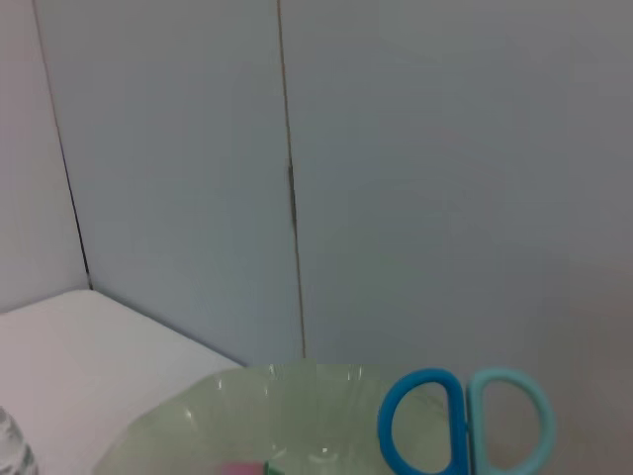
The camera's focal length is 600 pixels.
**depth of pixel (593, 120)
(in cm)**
28.3 centimetres

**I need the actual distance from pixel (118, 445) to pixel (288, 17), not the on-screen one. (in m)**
0.295 metres

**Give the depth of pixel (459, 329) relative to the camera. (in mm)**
372 millimetres

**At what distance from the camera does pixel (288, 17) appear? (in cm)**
40.2 centimetres

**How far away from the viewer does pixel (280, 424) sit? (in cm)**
43.3 centimetres

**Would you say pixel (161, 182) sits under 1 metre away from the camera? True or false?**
True

